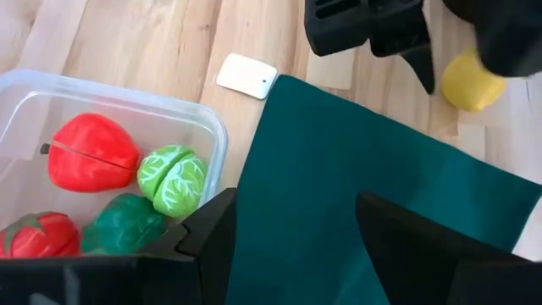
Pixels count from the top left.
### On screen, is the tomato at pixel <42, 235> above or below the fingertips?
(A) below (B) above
(A) below

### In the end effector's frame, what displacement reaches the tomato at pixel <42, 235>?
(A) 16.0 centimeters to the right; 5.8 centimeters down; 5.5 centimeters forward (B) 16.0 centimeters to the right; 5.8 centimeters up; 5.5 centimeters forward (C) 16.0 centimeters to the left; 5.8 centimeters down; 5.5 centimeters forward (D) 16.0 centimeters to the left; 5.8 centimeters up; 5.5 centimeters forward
(C) 16.0 centimeters to the left; 5.8 centimeters down; 5.5 centimeters forward

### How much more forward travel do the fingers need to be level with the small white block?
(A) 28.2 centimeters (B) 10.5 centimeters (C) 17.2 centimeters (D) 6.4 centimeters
(C) 17.2 centimeters

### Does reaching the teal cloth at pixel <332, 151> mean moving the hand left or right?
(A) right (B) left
(A) right

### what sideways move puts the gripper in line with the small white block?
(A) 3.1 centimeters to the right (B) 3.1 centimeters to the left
(B) 3.1 centimeters to the left

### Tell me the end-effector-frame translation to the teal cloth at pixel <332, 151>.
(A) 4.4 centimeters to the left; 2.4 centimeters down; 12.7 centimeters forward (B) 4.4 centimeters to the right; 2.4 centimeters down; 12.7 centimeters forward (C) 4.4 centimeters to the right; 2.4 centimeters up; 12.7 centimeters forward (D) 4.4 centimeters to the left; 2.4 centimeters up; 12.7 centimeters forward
(B) 4.4 centimeters to the right; 2.4 centimeters down; 12.7 centimeters forward

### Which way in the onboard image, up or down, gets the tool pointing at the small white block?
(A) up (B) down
(A) up

